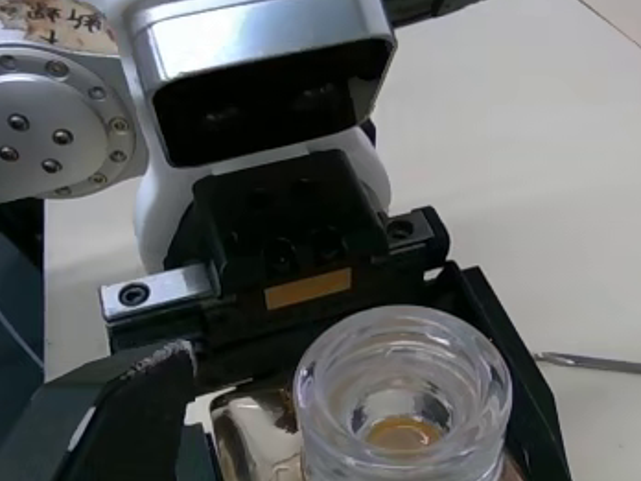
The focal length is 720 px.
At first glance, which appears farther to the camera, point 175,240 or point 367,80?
point 175,240

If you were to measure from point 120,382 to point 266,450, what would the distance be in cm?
5.9

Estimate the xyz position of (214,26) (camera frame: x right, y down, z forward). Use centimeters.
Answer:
(-1.5, -3.0, 10.7)

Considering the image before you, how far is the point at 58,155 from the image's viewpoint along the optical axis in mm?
209

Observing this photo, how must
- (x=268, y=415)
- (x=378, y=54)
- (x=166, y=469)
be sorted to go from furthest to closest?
1. (x=268, y=415)
2. (x=378, y=54)
3. (x=166, y=469)

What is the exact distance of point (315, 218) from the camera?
0.146 metres

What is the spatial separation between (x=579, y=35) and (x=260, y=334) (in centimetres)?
43.7

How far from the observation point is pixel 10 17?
7.76 inches

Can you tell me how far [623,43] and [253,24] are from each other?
1.506 ft

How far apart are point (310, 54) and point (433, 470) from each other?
62 millimetres

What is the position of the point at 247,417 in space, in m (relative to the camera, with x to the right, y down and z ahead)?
(-0.014, 0.034, 0.140)

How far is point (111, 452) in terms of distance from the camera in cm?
7.2

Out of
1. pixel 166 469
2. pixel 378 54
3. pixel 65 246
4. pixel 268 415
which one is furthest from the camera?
pixel 65 246

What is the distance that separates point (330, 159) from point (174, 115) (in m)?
0.044

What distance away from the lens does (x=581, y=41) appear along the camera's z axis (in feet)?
1.638

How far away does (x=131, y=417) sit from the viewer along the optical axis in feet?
0.255

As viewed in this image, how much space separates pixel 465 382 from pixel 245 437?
5.0cm

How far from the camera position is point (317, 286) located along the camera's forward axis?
0.147 meters

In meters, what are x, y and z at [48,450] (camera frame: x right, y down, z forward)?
(-0.024, 0.019, 0.066)

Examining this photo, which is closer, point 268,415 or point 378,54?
point 378,54

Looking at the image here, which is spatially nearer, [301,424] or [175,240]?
[301,424]

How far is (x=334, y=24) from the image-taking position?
0.356ft

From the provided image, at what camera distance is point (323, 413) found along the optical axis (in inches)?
3.97
